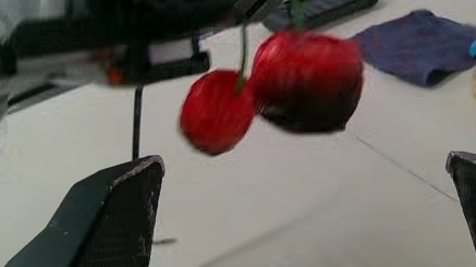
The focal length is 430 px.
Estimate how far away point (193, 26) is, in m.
0.141
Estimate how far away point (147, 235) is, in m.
0.088
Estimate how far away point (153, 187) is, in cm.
9.5
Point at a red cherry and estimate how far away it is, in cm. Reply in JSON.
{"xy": [217, 116], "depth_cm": 13.7}
